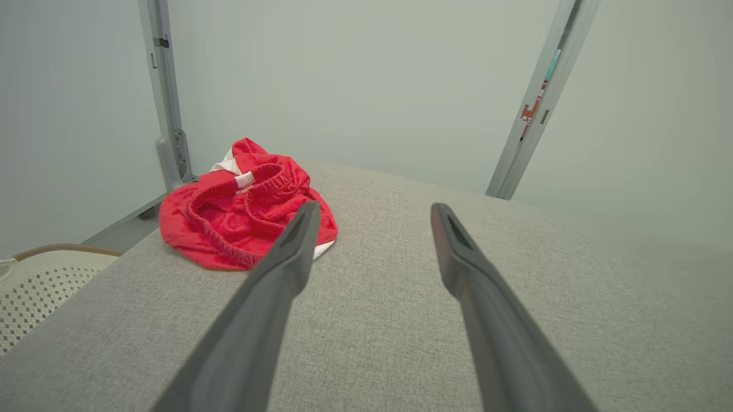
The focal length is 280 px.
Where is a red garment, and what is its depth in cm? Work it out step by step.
Location: (225, 221)
Edge pixels: (195, 261), (307, 174)
Size in pixels = sqrt((307 - 195)**2 + (261 - 174)**2) = 142 px
Actual size ~ 14.9 cm
Depth = focal length * actual size / size in pixels = 280 * 14.9 / 142 = 29.4 cm
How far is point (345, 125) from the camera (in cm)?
78.9
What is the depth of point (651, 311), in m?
0.284
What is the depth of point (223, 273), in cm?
25.8
